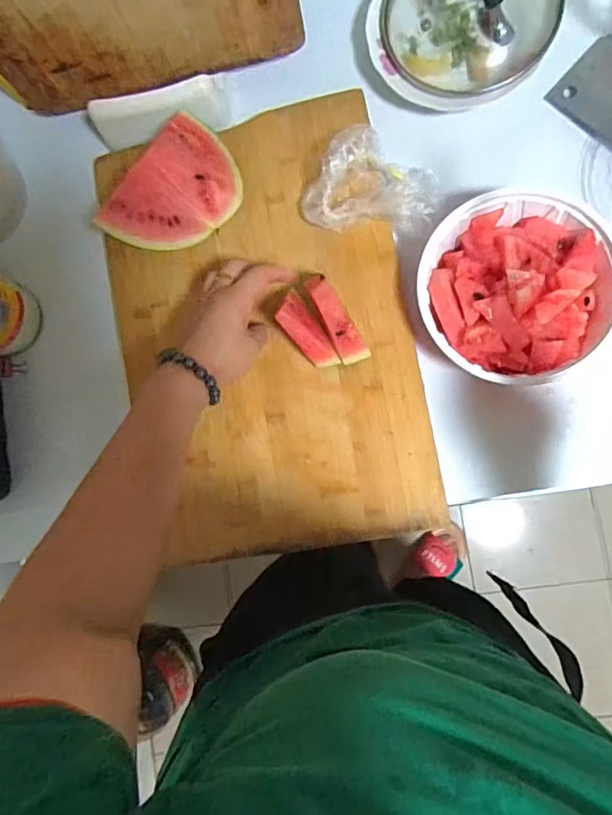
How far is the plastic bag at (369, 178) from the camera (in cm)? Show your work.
Edges: (300, 198), (438, 198)
Physical size ≈ 13.2 cm
Size in the image = 438 - 300 = 138 px
Focal length ≈ 540 px
Depth = focal length × physical size / size in the image = 540 × 13.2 / 138 = 51.7 cm
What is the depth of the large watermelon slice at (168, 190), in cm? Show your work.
Edges: (214, 133), (124, 243)
Physical size ≈ 13.6 cm
Size in the image = √((214 - 124)² + (243 - 133)²) = 142 px
Depth = focal length × physical size / size in the image = 540 × 13.6 / 142 = 51.7 cm
